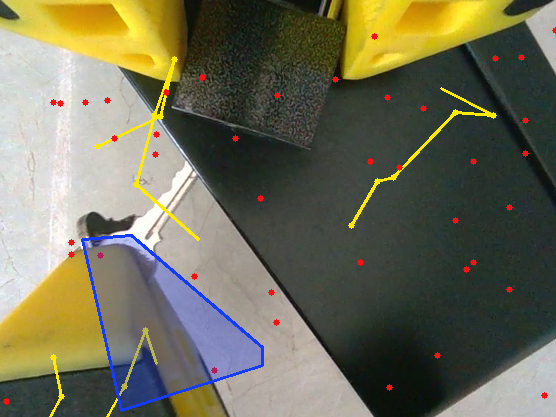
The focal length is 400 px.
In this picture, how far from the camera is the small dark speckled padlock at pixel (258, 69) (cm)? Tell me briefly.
Around 8.3 centimetres.
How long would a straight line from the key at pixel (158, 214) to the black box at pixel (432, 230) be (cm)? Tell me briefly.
I'd say 7.0 centimetres.
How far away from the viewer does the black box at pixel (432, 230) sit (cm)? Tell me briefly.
I'd say 10.1 centimetres.
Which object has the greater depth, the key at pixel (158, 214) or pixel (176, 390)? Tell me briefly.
The key at pixel (158, 214) is more distant.
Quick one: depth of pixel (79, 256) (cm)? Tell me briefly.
Looks like 9.6 centimetres.
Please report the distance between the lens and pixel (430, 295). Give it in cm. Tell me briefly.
It's 10.3 centimetres away.
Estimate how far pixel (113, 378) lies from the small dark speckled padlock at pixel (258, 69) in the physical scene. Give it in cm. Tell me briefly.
I'd say 6.5 centimetres.
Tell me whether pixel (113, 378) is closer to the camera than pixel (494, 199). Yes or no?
Yes.
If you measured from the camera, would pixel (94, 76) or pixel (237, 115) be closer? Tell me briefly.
Closer: pixel (237, 115)
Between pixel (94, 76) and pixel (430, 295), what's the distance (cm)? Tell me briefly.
Around 24.6 centimetres.
